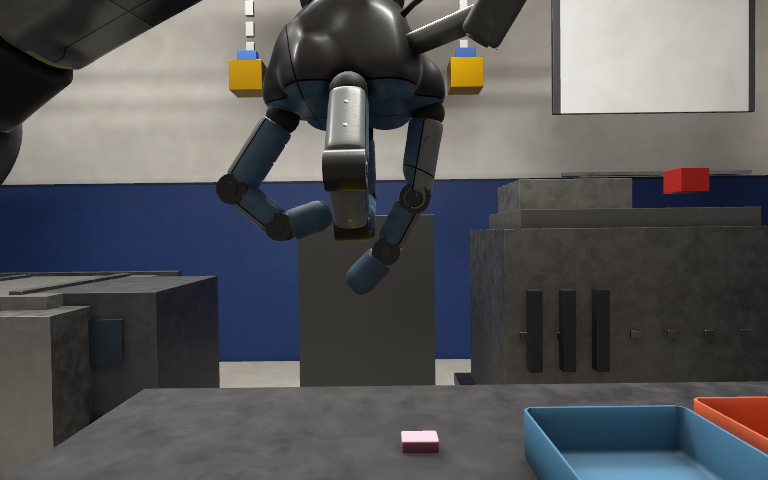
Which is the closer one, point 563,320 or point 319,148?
point 563,320

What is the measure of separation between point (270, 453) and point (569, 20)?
3309mm

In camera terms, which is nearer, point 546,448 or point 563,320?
point 546,448

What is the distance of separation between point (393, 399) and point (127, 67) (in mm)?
4612

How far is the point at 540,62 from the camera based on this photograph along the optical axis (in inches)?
161.76

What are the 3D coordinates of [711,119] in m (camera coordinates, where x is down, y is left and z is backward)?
(-1.111, -3.020, -4.116)

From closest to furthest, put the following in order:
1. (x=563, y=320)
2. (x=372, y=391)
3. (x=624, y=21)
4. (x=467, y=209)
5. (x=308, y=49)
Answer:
(x=308, y=49) → (x=372, y=391) → (x=563, y=320) → (x=624, y=21) → (x=467, y=209)

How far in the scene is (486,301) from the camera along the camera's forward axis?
6.875 feet

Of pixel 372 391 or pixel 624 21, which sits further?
pixel 624 21

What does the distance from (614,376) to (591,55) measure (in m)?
2.187

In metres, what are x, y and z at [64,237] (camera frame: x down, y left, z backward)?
(-0.023, 2.917, -4.075)

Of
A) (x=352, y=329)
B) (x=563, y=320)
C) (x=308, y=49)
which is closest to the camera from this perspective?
(x=308, y=49)

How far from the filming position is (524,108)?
13.506 feet

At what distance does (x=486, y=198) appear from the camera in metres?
4.063

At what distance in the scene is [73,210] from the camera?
4.071 meters

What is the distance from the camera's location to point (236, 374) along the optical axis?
12.218 ft

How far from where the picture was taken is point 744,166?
162.34 inches

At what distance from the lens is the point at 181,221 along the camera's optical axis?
4.071m

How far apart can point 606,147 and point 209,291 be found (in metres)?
3.666

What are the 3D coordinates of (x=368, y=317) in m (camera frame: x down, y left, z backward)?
(0.353, 0.071, -2.033)

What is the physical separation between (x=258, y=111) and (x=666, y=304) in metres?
3.577

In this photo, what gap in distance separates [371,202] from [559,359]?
1700 millimetres

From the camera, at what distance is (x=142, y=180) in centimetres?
413.5
